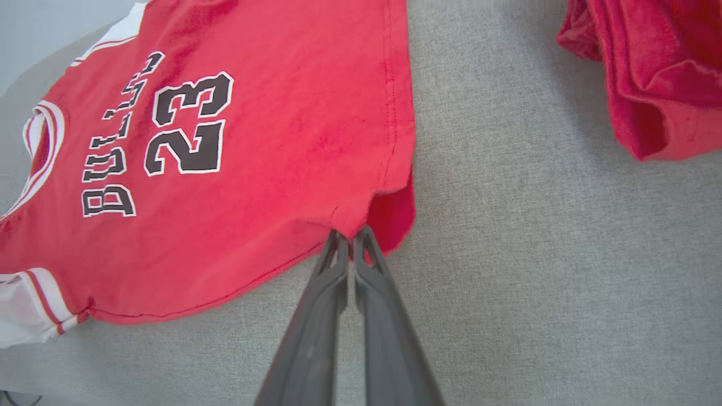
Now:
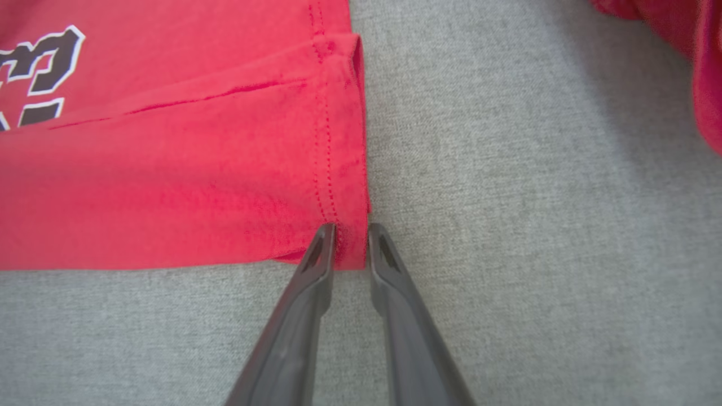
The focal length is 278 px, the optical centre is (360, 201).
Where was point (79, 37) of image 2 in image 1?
[230, 80]
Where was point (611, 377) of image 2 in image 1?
[578, 286]
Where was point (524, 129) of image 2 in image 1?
[522, 136]
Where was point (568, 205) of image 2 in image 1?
[549, 182]
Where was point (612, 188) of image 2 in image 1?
[579, 171]
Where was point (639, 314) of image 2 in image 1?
[596, 248]
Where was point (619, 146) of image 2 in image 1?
[584, 145]
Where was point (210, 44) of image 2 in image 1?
[322, 86]
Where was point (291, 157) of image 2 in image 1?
[379, 155]
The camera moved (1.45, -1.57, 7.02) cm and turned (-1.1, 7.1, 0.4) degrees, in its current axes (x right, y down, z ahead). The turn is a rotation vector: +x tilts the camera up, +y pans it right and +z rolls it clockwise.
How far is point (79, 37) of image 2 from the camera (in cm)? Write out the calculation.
Match in image 1: (230, 80)
Lens distortion: too large to triangulate
Estimated depth: about 13.6 cm
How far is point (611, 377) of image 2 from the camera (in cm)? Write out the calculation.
Match in image 1: (578, 286)
Lens distortion: too large to triangulate
Estimated depth: about 8.4 cm
